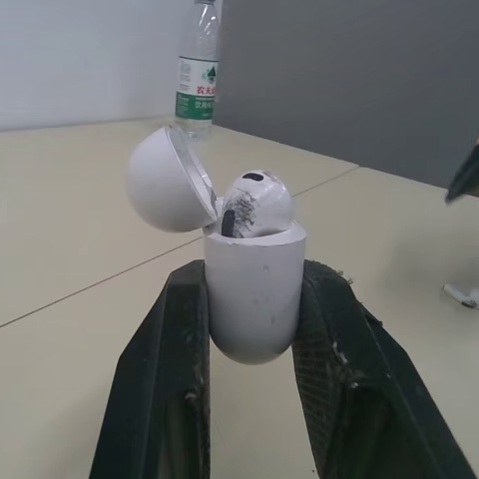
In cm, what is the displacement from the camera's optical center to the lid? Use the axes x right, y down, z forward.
(-0.9, -0.9, 7.2)
